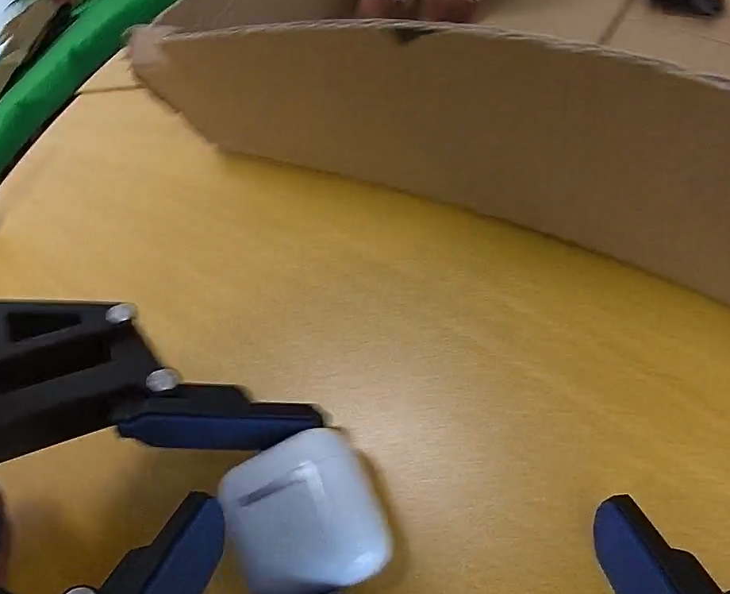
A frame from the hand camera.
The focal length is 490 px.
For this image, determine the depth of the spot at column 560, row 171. That's 0.120m.
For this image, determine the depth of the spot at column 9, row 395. That's 0.103m.
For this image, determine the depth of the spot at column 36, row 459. That's 0.194m.
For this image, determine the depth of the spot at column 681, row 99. That's 0.074m.
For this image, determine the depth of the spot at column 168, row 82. That's 0.198m.
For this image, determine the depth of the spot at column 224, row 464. That's 0.155m.
